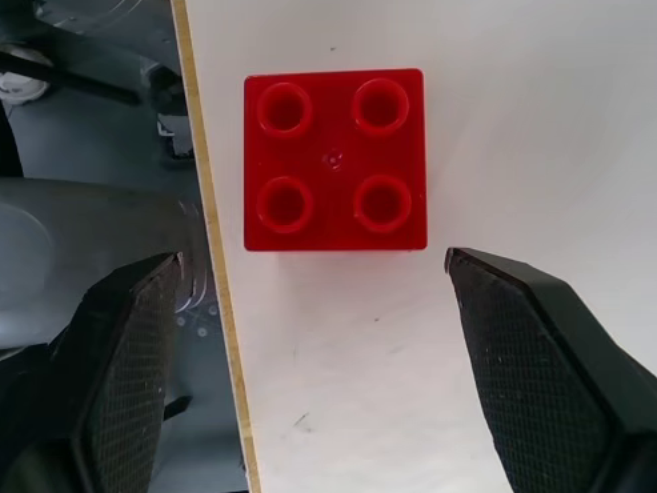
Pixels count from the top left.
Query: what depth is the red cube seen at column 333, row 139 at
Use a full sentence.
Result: Looking through the camera, the red cube seen at column 333, row 139 is about 9.9 cm away.
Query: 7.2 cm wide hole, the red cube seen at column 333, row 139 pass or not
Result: Yes.
